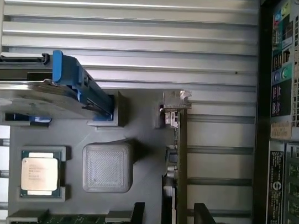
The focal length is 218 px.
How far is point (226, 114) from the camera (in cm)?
27.1
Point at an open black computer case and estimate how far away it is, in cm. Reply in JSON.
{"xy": [295, 75], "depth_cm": 21.0}
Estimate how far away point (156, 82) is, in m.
0.273
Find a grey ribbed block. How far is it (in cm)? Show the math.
Pixel: (108, 166)
Endpoints: (82, 166), (132, 166)
Apparent span = 132 - 82 = 50 px
Real span ≈ 2.9 cm
Distance = focal length · real span / apparent span = 218 · 2.9 / 50 = 12.6 cm
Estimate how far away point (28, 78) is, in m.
0.116
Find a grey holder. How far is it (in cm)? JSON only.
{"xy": [143, 131], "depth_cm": 26.5}
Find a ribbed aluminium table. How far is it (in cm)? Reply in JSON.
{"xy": [126, 37], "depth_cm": 27.5}
